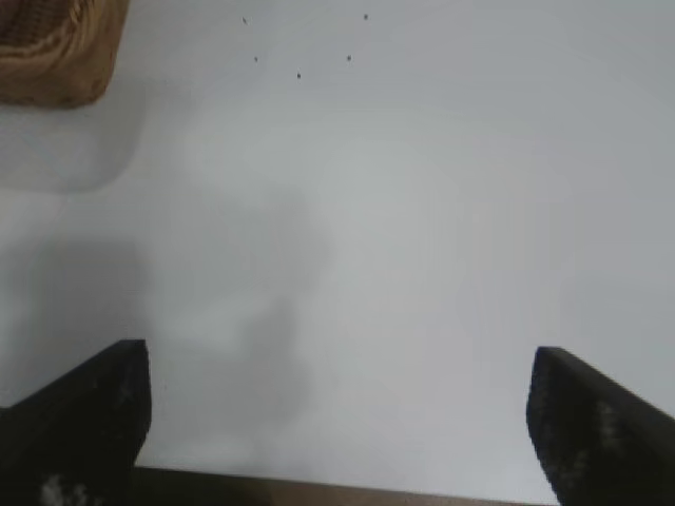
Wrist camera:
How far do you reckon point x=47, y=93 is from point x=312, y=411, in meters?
0.247 m

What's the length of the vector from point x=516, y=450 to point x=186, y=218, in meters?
0.241 m

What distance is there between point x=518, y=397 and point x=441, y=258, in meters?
0.093 m

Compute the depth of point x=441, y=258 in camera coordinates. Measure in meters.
0.341 m

